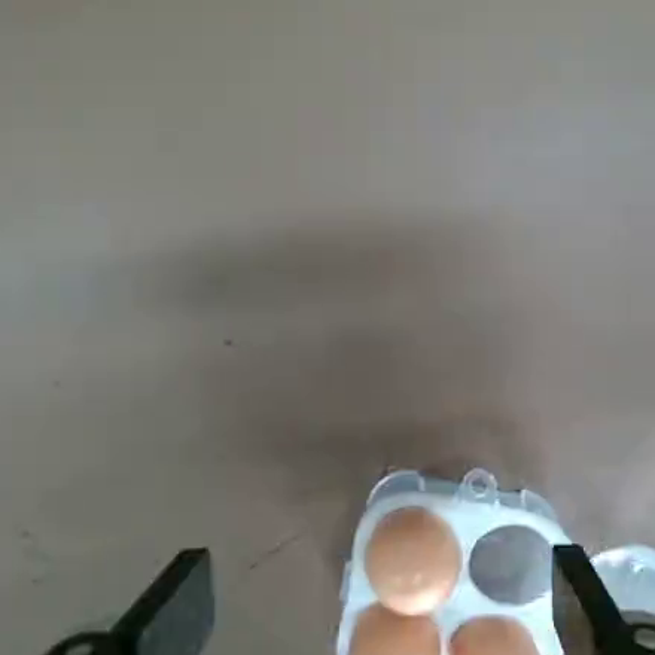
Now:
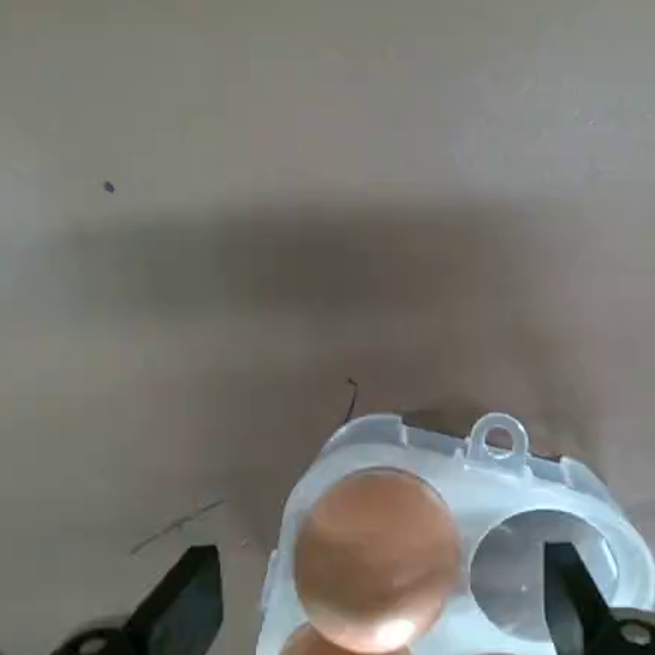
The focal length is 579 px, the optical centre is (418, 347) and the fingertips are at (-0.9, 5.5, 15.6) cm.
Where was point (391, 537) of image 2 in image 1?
[419, 547]
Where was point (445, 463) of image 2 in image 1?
[449, 501]
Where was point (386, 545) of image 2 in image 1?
[416, 552]
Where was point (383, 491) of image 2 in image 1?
[412, 521]
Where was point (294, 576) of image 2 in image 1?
[366, 575]
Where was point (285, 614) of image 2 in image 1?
[361, 598]
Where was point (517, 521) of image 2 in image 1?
[494, 533]
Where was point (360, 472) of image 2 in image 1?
[398, 510]
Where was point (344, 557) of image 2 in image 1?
[394, 561]
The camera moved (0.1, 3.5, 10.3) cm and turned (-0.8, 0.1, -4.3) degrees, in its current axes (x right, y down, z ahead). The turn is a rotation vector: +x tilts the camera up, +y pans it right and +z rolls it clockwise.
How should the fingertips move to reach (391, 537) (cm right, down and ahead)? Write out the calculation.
Match in image 1: (419, 547)
Lens distortion: small, but there's too little parallax to triangulate reliably
Depth by eye ~ 13.9 cm
Right of the camera = (x - centre x) * depth / focal length = (391 - 418) * 13.9 / 579 = -0.6 cm
Down from the camera = (y - centre y) * depth / focal length = (537 - 347) * 13.9 / 579 = 4.6 cm
Offset = (right, down, depth) - fingertips = (-0.6, 4.6, 13.9) - (-0.9, 5.5, 15.6) = (0.3, -0.9, -1.7) cm
Between the fingers? maybe
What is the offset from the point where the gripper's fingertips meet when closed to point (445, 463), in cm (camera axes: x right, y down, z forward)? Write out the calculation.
Match in image 1: (449, 501)
Lens distortion: small, but there's too little parallax to triangulate reliably
Depth by eye ~ 15.3 cm
Right of the camera = (x - centre x) * depth / focal length = (445 - 418) * 15.3 / 579 = 0.7 cm
Down from the camera = (y - centre y) * depth / focal length = (463 - 347) * 15.3 / 579 = 3.1 cm
Offset = (right, down, depth) - fingertips = (0.7, 3.1, 15.3) - (-0.9, 5.5, 15.6) = (1.6, -2.4, -0.3) cm
Between the fingers? no
